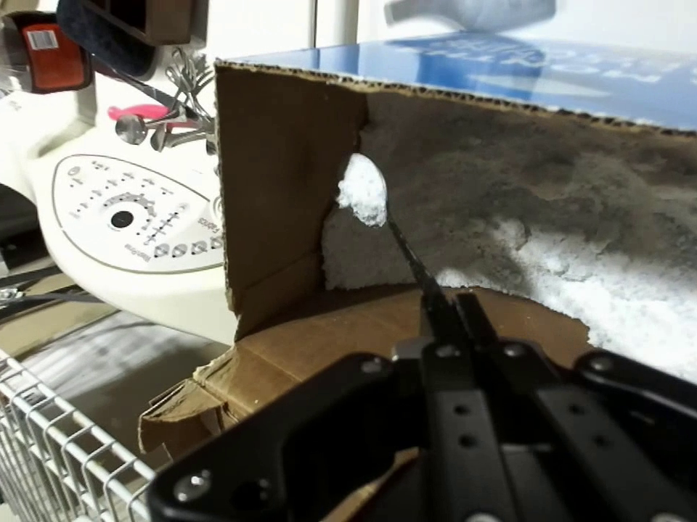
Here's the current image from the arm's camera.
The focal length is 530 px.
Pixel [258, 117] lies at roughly 10.3 inches from the camera.
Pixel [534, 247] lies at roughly 13.7 inches from the camera.
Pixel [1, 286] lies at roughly 37.3 inches from the camera.
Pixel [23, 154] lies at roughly 30.4 inches from the camera.
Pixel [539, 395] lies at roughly 4.0 inches from the camera.
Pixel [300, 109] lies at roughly 11.3 inches from the camera.
